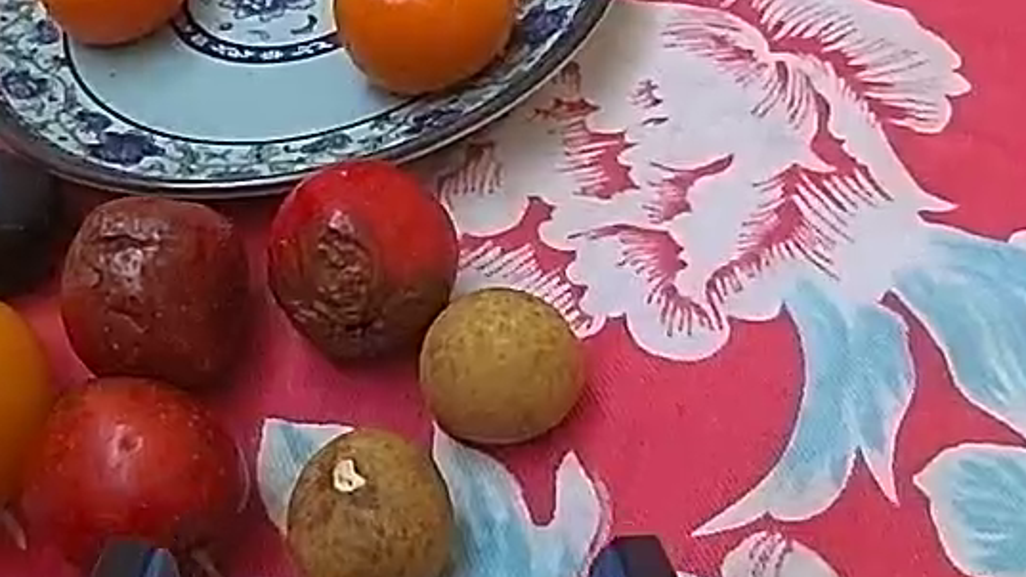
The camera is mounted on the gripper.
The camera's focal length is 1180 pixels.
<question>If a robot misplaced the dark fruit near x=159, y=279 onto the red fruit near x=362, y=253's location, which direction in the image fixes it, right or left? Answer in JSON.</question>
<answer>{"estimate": "left"}</answer>
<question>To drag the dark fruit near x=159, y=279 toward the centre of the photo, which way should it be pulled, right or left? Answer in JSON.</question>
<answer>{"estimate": "right"}</answer>
